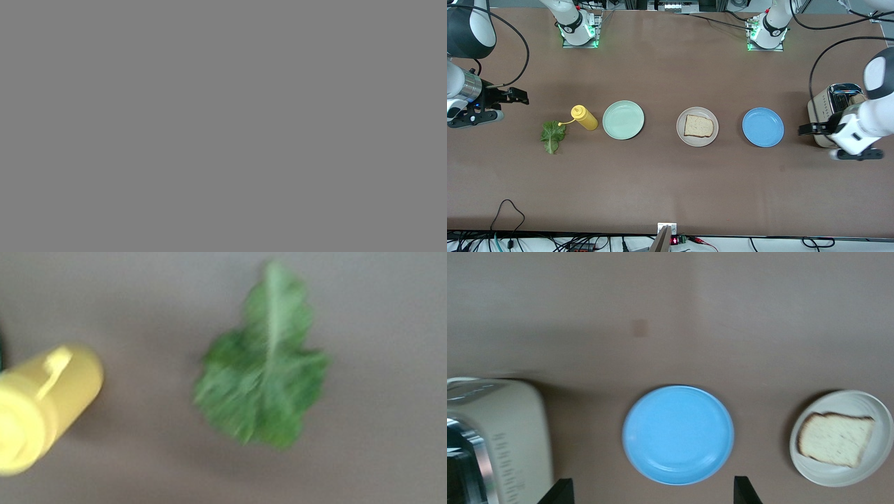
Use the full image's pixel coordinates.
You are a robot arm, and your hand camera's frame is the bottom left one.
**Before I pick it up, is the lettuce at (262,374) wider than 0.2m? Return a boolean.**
False

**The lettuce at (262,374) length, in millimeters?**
149mm

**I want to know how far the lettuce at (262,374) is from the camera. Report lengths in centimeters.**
46.0cm

